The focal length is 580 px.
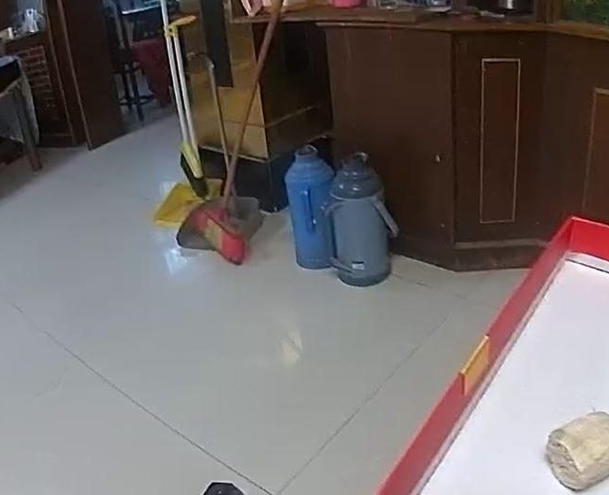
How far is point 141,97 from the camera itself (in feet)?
12.381

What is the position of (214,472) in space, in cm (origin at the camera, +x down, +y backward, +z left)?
(47.6, -118.6, 21.2)

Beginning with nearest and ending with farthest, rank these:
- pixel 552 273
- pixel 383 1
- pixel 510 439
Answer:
pixel 510 439 < pixel 552 273 < pixel 383 1

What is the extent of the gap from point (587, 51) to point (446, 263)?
740mm

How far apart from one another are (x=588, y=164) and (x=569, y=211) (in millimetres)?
163

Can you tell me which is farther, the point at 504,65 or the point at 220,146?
the point at 220,146

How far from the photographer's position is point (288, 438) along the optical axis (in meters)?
1.239

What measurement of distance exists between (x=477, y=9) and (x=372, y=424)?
1.118 metres

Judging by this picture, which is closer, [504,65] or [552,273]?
[552,273]

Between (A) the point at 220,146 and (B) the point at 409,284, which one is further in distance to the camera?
(A) the point at 220,146

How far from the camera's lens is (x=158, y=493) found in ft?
3.796

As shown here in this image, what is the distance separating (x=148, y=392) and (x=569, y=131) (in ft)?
4.258

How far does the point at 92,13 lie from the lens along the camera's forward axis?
10.519ft

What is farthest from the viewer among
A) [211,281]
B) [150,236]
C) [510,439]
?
[150,236]

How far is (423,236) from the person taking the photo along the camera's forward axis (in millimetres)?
1698

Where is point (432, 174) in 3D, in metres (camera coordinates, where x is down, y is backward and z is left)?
(-0.208, -1.581, -0.351)

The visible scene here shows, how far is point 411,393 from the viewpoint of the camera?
129.7 cm

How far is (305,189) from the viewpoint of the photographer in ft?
5.523

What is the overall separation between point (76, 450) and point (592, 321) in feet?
4.419

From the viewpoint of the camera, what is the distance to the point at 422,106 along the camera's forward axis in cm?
149.9

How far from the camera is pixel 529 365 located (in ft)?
0.806

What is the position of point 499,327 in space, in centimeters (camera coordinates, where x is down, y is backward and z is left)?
(3.4, -23.9, -8.4)

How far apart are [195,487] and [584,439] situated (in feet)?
3.686
